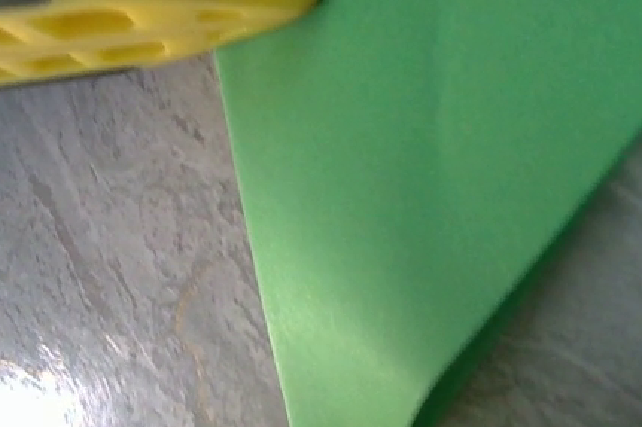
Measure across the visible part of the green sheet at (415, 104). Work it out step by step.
Real span ≈ 4.2 cm
Endpoints: (301, 21), (569, 217)
Span in pixels = sqrt((569 - 301)^2 + (217 - 21)^2) = 332 px
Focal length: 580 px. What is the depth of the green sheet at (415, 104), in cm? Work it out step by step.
Depth = focal length * real span / span in pixels = 580 * 4.2 / 332 = 7.3 cm
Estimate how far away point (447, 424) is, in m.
0.079
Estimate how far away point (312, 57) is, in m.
0.077
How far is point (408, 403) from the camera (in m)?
0.078
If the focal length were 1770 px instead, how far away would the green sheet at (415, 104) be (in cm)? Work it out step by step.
Depth = focal length * real span / span in pixels = 1770 * 4.2 / 332 = 22.4 cm
